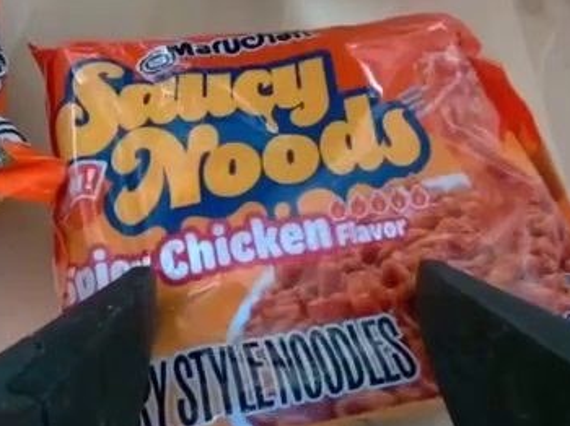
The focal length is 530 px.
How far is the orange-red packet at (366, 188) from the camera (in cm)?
12.9
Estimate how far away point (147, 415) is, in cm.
10.0
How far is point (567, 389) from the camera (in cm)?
6.1
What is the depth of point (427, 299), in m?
0.10
